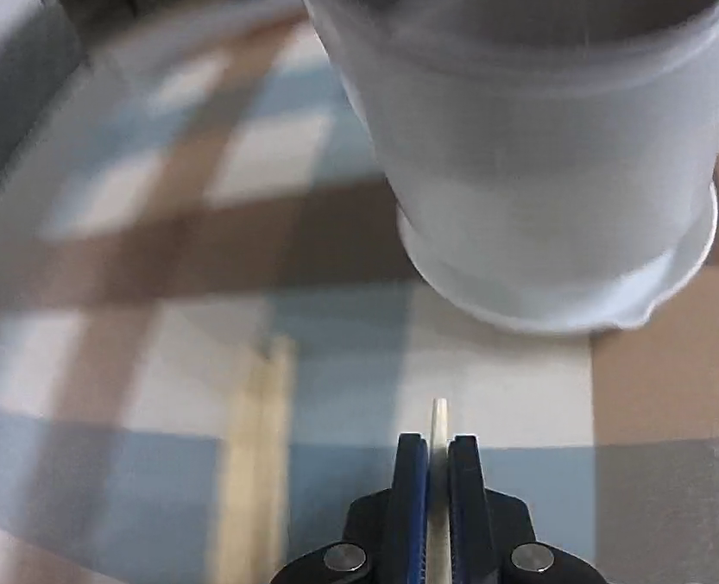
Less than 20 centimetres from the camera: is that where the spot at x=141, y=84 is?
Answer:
No.
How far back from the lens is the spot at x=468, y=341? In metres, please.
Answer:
0.180
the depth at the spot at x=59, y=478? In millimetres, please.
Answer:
213
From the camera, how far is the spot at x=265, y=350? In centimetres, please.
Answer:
21.0
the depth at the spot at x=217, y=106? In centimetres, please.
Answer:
35.6
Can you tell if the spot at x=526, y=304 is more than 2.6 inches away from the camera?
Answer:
Yes.
